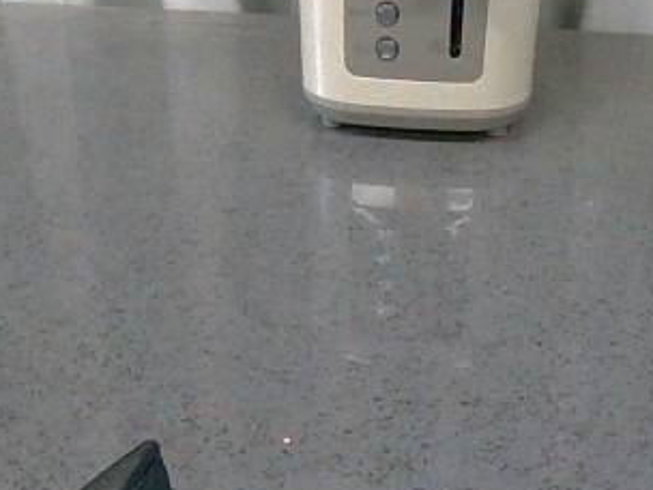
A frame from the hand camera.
How far off is the surface at [471, 48] from the surface at [50, 52] in millimeters? Reply in plain English.
Approximately 399 mm.
Find the distance between the surface at [50, 52] and the camera. In millimeters, please. Reply in plain English.
Depth: 755 mm.
In this picture, how far from the camera is the surface at [11, 97] in millimeters? Reply in plain English.
Estimated at 657 mm.
Estimate how far from the lens the surface at [164, 123] is. In millimeters, please. Reply in plain English.
605 mm from the camera.
How far away does the surface at [471, 48] sit from the point where this was shot in millimeters? Reply in plain English.
Roughly 511 mm from the viewpoint.
Please tell me the depth of the surface at [187, 284] as seen from the camera. In millimeters, please. Reply in plain English.
Roughly 419 mm from the viewpoint.
What is the distance between the camera and the surface at [228, 314] in millimeters? Reply in plain English.
395 mm.
Give me the depth of the surface at [286, 157]. In millimeters, please. Reply in plain English.
Estimated at 549 mm.
